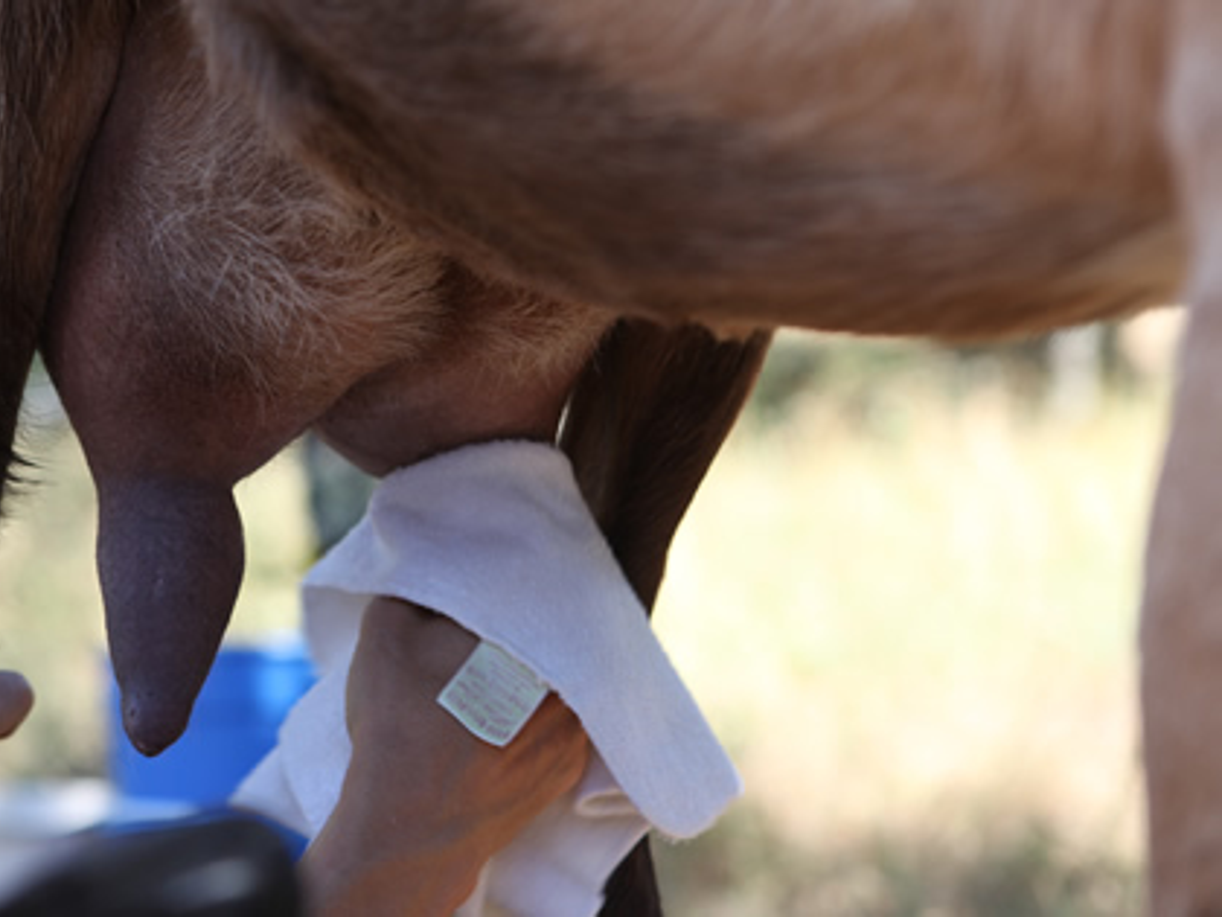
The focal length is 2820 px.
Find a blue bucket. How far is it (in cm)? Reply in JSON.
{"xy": [216, 729], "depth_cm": 309.1}
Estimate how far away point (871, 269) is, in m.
1.641
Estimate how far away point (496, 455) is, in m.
2.137
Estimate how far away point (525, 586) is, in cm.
208.9
